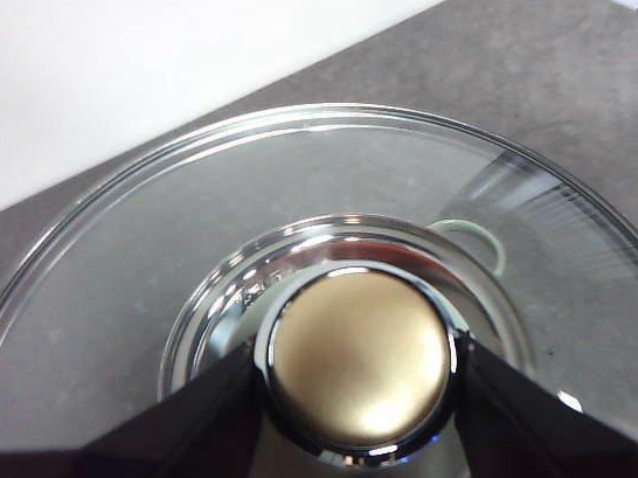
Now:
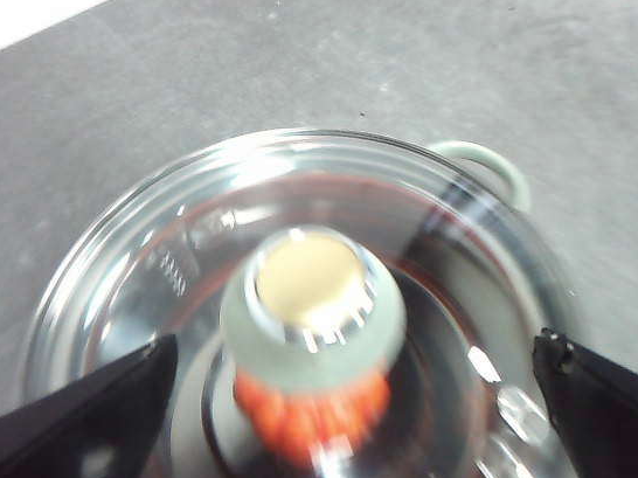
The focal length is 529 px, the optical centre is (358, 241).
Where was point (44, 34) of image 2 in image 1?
[157, 144]
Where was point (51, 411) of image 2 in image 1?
on the gripper
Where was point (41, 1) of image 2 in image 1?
[156, 120]
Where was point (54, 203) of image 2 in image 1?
[162, 268]
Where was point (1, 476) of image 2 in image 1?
on the gripper
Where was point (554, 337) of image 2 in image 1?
on the gripper
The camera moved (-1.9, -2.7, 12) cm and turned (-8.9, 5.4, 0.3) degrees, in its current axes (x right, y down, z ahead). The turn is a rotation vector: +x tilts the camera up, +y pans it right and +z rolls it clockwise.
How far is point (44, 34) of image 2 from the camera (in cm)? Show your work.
In image 1: (157, 144)
Lens distortion: small
With the camera's turn undone = (157, 144) rotated by (8.9, -5.4, -0.3) degrees = (86, 51)
Shift in x = 86 - 44 = 42 px
Pixels from centre = 86 - 358 = -272 px
Depth = (focal length * move right - pixels from centre * move ahead) / shift = (529 * (-1.9) - (-272) * 12) / 42 = (-1005.1 - (-3264)) / 42 = 2258.9 / 42 = 53.8 cm
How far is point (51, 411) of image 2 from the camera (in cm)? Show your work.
In image 1: it moves with the camera, so can't triangulate
Estimated depth: about 9.1 cm
